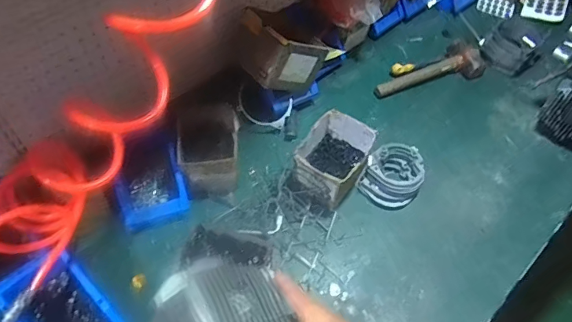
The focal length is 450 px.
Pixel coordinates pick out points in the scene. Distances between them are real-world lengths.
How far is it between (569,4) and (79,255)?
1382 mm

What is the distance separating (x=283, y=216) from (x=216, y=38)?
39.6 cm

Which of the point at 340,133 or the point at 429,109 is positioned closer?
the point at 340,133

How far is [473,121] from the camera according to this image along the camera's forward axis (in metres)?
0.989

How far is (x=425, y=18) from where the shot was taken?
1.176m

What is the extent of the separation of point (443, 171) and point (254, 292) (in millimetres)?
562

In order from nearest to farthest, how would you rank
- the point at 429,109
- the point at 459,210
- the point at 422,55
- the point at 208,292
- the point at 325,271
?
the point at 208,292 → the point at 325,271 → the point at 459,210 → the point at 429,109 → the point at 422,55

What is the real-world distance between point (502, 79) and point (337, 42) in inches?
15.62

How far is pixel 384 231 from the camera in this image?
84.5cm

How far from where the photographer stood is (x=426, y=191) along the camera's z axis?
2.926 feet

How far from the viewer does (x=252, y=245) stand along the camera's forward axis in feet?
2.377

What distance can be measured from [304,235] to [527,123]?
1.905ft

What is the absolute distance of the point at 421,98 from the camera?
1.027m

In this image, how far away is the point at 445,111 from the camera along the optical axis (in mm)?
1001

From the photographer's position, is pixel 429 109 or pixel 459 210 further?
pixel 429 109

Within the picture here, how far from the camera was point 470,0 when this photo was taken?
1214mm

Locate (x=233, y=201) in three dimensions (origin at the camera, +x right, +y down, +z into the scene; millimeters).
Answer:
(-101, 78, 856)

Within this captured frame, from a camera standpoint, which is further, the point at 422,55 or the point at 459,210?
the point at 422,55

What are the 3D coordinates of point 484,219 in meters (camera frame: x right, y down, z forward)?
(0.386, 0.114, 0.871)

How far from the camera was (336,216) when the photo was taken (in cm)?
84.7

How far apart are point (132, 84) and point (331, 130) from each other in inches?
15.87

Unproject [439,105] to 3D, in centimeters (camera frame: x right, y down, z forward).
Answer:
(34.8, -12.7, 101.3)

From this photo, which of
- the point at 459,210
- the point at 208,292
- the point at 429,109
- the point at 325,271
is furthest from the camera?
the point at 429,109
